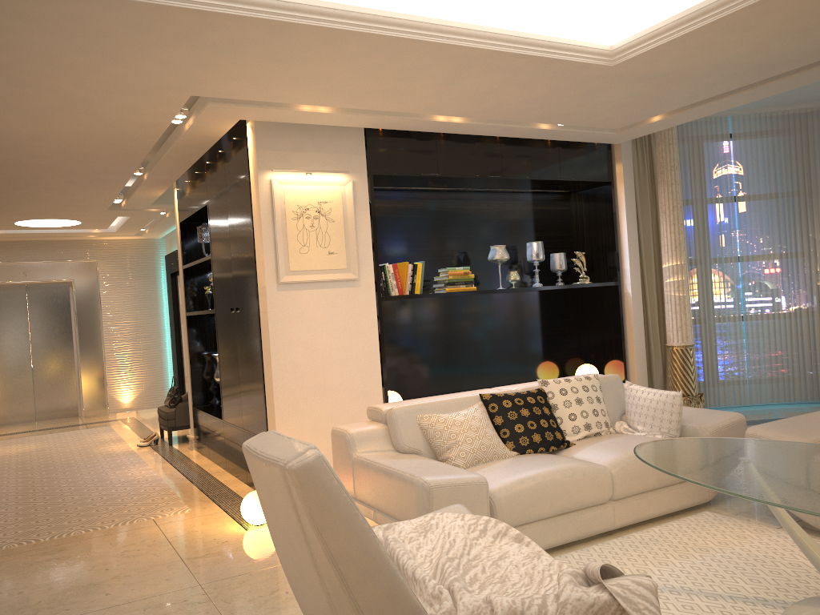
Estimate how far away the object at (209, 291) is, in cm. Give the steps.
Endpoints: (209, 273), (209, 309)
Physical span ≈ 35.2 cm
Span in the image = 309 − 273 = 36 px
Focal length ≈ 710 px
Distance from the camera = focal length × physical span / span in the image = 710 × 35.2 / 36 = 694.2 cm
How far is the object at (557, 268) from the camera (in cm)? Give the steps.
Endpoints: (557, 252), (560, 285)
Physical span ≈ 30.8 cm
Span in the image = √((560 − 557)² + (285 − 252)²) = 33 px
Distance from the camera = focal length × physical span / span in the image = 710 × 30.8 / 33 = 662.7 cm
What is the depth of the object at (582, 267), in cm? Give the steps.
Endpoints: (577, 251), (583, 283)
Physical span ≈ 30.1 cm
Span in the image = √((583 − 577)² + (283 − 251)²) = 33 px
Distance from the camera = focal length × physical span / span in the image = 710 × 30.1 / 33 = 647.6 cm
